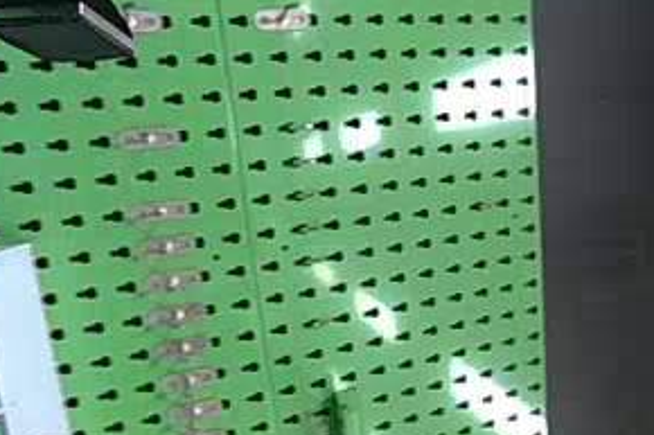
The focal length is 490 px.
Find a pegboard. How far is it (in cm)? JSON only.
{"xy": [348, 167], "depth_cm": 73.6}
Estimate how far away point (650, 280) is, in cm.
102.6
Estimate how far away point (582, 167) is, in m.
0.933
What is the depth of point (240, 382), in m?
0.732
